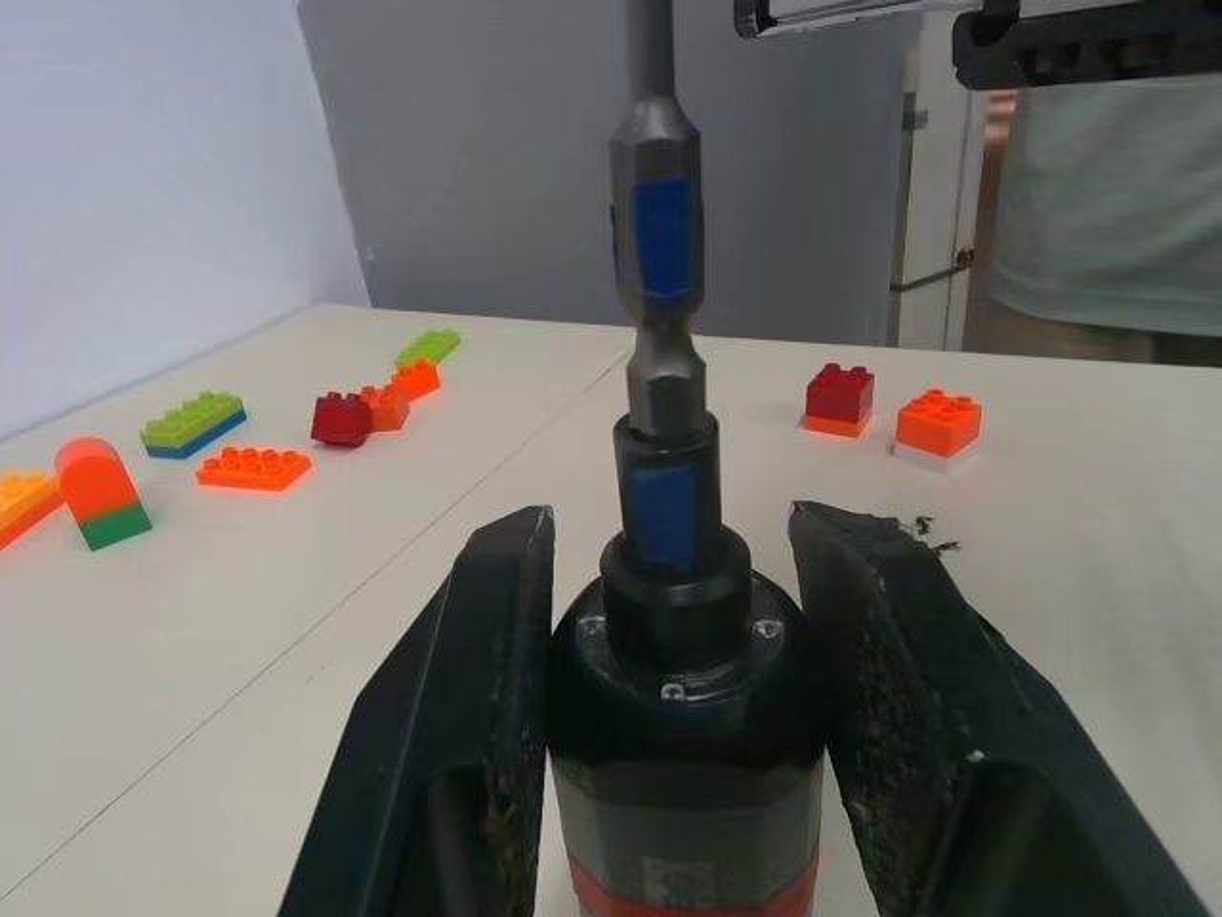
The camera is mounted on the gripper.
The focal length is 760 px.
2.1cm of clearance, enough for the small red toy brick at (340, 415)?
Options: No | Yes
No
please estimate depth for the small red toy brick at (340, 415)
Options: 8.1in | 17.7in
17.7in
